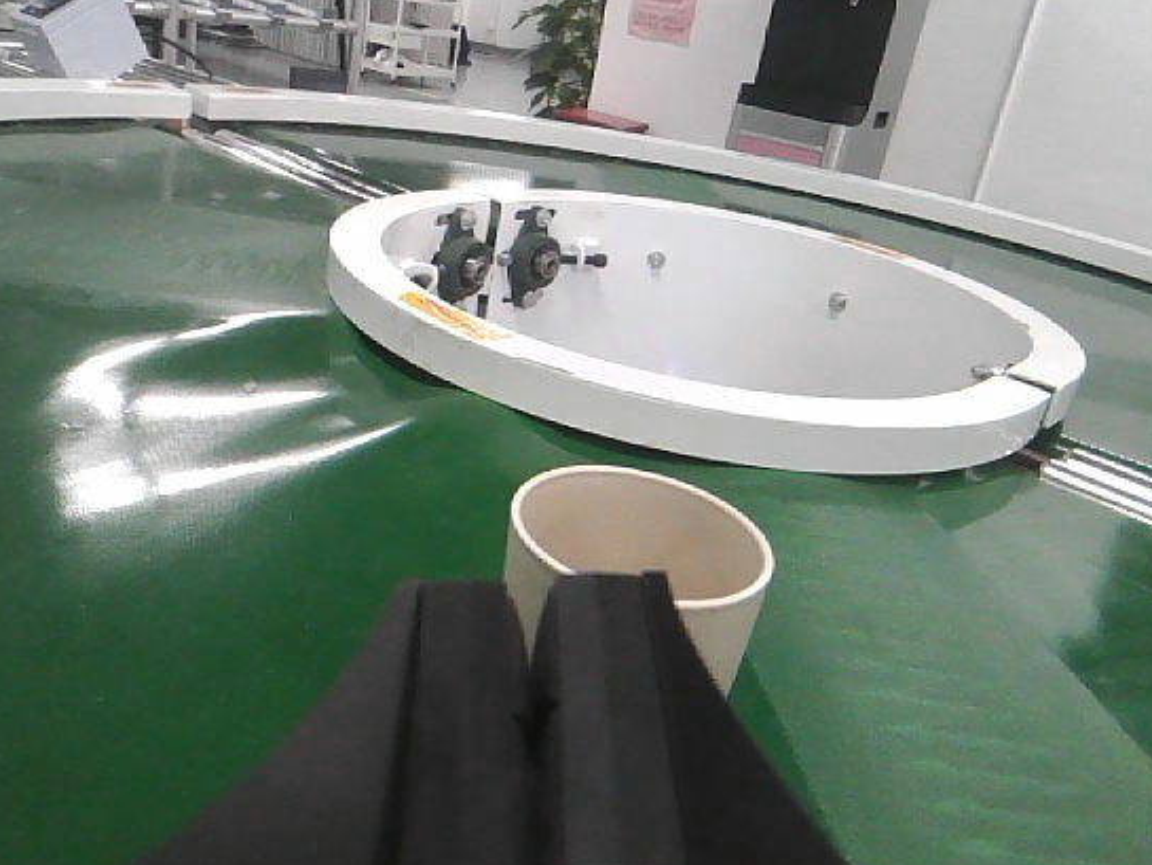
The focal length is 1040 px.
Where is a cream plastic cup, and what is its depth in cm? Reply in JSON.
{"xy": [588, 519], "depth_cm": 34.0}
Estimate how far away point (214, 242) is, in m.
0.850
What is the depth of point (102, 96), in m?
1.216
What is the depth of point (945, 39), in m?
3.349
